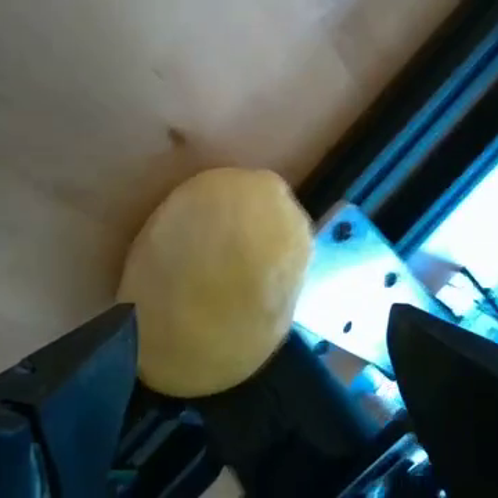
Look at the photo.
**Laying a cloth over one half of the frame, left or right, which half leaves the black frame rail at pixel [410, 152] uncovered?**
left

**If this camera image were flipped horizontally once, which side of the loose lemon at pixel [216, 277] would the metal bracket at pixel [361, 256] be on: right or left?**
left

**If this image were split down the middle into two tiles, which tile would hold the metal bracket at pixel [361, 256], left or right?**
right

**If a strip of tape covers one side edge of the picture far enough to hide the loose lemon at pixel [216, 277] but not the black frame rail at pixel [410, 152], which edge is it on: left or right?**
left

